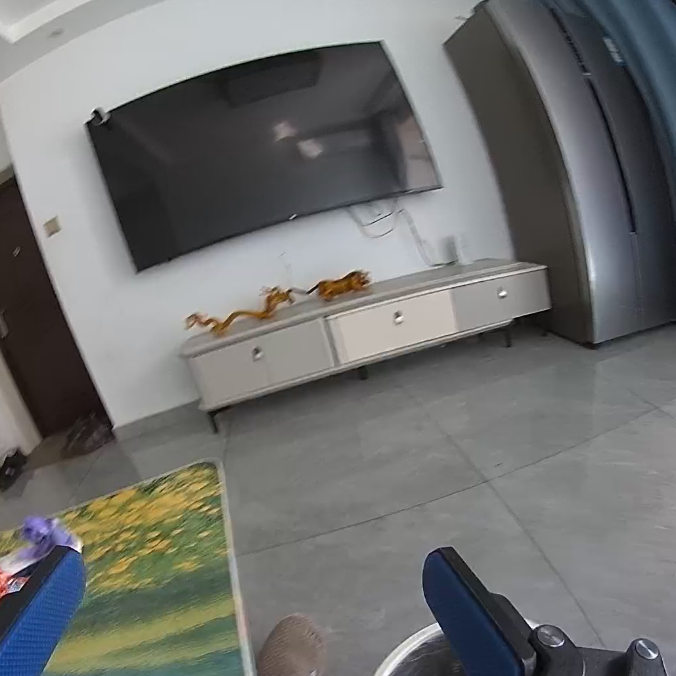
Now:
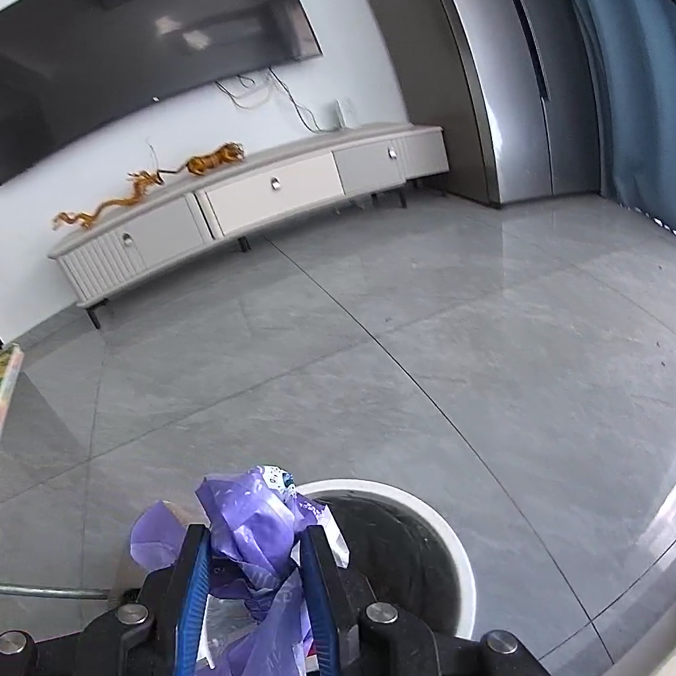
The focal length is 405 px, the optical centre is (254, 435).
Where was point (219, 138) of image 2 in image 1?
[349, 265]
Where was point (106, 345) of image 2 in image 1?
[225, 451]
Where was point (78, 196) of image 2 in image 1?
[209, 299]
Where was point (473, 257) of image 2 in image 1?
[572, 403]
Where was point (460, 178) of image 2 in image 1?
[560, 316]
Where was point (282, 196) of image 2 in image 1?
[403, 330]
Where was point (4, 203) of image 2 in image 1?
[137, 290]
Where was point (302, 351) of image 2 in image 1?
[422, 489]
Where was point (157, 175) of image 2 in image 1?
[289, 293]
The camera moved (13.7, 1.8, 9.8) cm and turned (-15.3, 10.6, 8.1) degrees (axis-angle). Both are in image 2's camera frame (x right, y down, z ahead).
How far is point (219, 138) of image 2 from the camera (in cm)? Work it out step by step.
Same point in image 1: (349, 265)
Lens distortion: too large to triangulate
Estimated depth ≈ 144.9 cm
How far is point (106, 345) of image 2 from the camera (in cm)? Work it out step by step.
Same point in image 1: (225, 451)
Lens distortion: too large to triangulate
Estimated depth ≈ 147.7 cm
